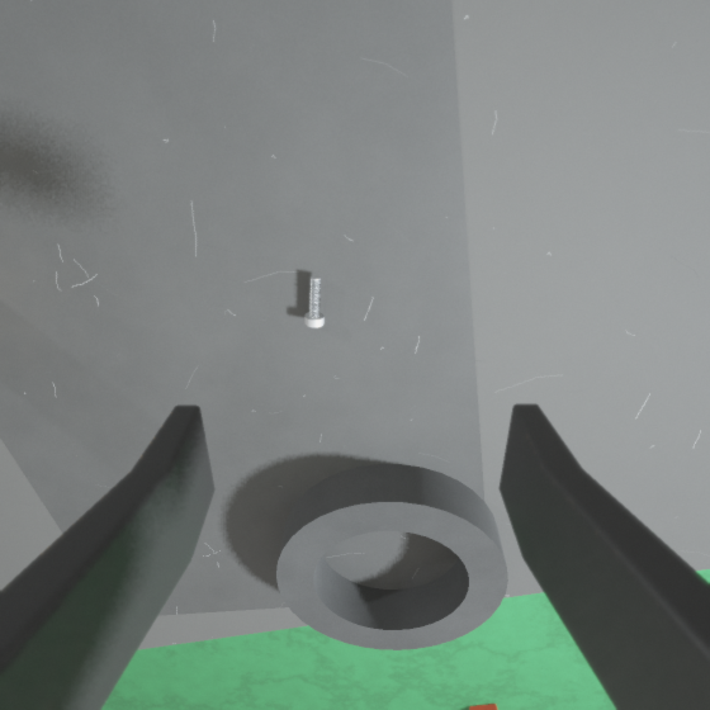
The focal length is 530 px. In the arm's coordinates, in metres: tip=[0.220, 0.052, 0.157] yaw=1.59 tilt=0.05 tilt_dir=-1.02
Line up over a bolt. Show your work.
Bolt: at (313, 312)
Going straight down, the gripper lands at: (368, 266)
Error right in the image ~ -0.021 m
Error up in the image ~ -0.017 m
Image right, in the arm's axes = (cos(yaw), sin(yaw)) = (cos(1.59), sin(1.59)) = (-0.019, 1.000)
Image up, in the arm's axes = (-sin(yaw), cos(yaw)) = (-1.000, -0.019)
Move = error right * image right + error up * image up = -0.021 * (-0.019, 1.000) + (-0.017) * (-1.000, -0.019) = (0.017, -0.021) m
New position = tip + move = (0.220, 0.052) + (0.017, -0.021) = (0.237, 0.031) m
Distance to move = sqrt(0.017**2 + (-0.021)**2) = 0.027 m
Lined up to begin with (within 0.02 m)? 0.027 >= 0.02, so no
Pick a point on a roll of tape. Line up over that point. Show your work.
Roll of tape: at (392, 509)
Going straight down, the gripper lands at: (368, 266)
Error right in the image ~ 0.012 m
Error up in the image ~ -0.103 m
Image right, in the arm's axes = (cos(yaw), sin(yaw)) = (cos(1.59), sin(1.59)) = (-0.019, 1.000)
Image up, in the arm's axes = (-sin(yaw), cos(yaw)) = (-1.000, -0.019)
Move = error right * image right + error up * image up = 0.012 * (-0.019, 1.000) + (-0.103) * (-1.000, -0.019) = (0.103, 0.014) m
New position = tip + move = (0.220, 0.052) + (0.103, 0.014) = (0.323, 0.066) m
Distance to move = sqrt(0.103**2 + 0.014**2) = 0.104 m
Lined up to begin with (within 0.02 m)? 0.104 >= 0.02, so no
